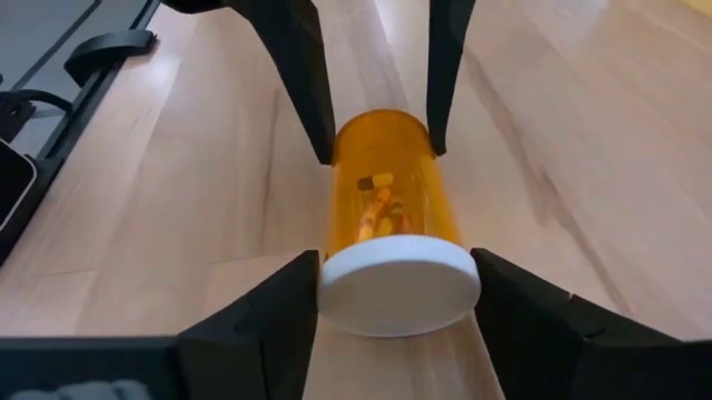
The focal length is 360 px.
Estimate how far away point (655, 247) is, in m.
0.13
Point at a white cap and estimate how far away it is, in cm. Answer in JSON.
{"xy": [398, 282], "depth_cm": 9.0}
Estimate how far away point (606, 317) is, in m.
0.07
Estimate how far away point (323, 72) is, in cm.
14.7
